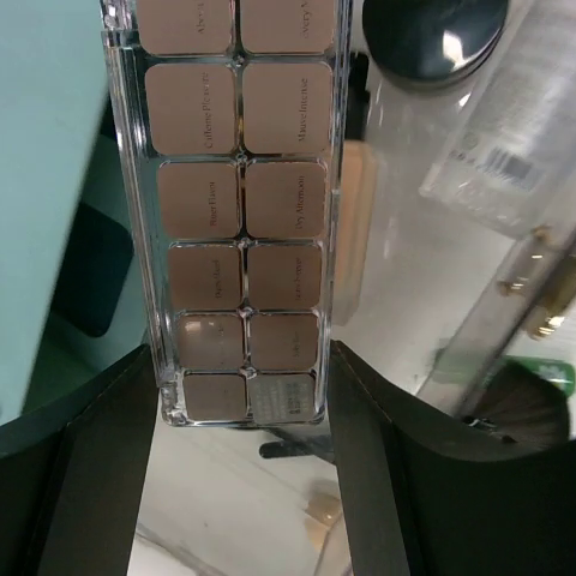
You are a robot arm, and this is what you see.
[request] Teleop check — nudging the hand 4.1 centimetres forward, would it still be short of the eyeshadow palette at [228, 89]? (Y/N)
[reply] N
